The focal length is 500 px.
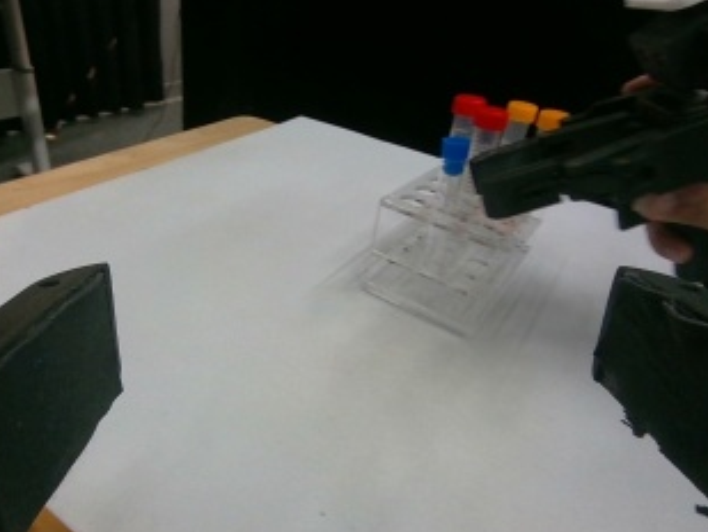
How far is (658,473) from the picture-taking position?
0.867 feet

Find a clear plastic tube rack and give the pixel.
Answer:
[447, 260]

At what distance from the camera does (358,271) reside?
38.1 centimetres

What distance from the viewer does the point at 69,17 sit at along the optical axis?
1971mm

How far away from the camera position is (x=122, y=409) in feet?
0.784

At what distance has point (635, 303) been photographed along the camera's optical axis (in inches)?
3.33

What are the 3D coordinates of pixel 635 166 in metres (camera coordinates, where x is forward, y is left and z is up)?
(0.242, -0.130, 0.046)

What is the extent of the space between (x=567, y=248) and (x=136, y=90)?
246.1 cm

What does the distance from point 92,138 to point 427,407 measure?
226.5cm

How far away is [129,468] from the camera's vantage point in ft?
0.698

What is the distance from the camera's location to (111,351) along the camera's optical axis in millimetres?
82

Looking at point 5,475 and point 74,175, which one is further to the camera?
point 74,175

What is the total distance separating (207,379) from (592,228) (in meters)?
0.409

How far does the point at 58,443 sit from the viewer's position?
68 millimetres

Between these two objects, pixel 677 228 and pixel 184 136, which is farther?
pixel 184 136

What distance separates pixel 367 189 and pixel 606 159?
28.7 cm

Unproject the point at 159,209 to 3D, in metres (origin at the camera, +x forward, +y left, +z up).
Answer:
(0.413, 0.167, 0.048)
